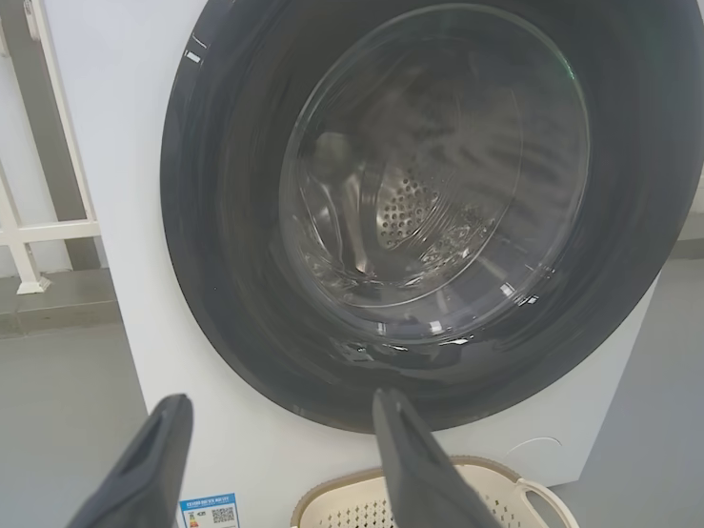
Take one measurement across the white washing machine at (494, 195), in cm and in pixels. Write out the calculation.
True span ≈ 52.4 cm
Opposite edges: (113, 275), (703, 152)
Apparent span = √((703 − 113)² + (275 − 152)²) = 603 px
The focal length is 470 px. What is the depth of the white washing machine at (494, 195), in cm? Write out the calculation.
Depth = focal length × true span / apparent span = 470 × 52.4 / 603 = 40.8 cm
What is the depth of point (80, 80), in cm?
32.8
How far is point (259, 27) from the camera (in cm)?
31.9
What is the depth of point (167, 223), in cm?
36.4
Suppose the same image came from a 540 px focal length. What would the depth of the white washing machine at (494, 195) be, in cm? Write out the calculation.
Depth = focal length × true span / apparent span = 540 × 52.4 / 603 = 46.9 cm
